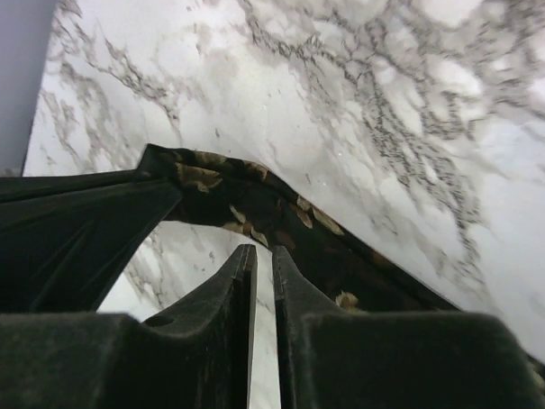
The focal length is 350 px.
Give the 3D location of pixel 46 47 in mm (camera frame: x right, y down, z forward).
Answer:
(-239, -166, 373)

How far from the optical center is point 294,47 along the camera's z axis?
18.3 centimetres

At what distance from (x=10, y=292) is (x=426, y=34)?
197mm

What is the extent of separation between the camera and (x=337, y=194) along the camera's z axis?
0.594 ft

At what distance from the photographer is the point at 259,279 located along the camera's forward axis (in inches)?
8.65

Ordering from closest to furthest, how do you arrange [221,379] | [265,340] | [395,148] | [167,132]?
[221,379] < [395,148] < [265,340] < [167,132]

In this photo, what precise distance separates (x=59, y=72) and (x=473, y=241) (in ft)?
1.18

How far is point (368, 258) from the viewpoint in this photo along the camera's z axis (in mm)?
173

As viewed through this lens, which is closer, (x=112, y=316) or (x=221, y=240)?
(x=112, y=316)

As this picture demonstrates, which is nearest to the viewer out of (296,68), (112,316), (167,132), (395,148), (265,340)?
(112,316)

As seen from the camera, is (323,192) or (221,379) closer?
(221,379)

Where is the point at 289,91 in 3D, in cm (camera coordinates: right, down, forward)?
(0.9, -6.0, 18.9)

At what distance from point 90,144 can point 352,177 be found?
0.802 feet

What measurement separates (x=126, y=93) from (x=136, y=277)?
0.490 ft

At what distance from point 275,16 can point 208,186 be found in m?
0.10

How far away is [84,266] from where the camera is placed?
0.15 metres

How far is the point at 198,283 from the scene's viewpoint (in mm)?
254

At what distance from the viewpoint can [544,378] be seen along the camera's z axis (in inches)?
5.47

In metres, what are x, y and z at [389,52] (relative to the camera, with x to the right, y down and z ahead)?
(0.052, -0.068, 0.156)

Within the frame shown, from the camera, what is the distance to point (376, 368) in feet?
0.10

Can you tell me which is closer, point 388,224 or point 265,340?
point 388,224

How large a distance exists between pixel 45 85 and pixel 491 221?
388 mm

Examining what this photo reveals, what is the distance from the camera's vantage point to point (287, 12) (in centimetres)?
18.3
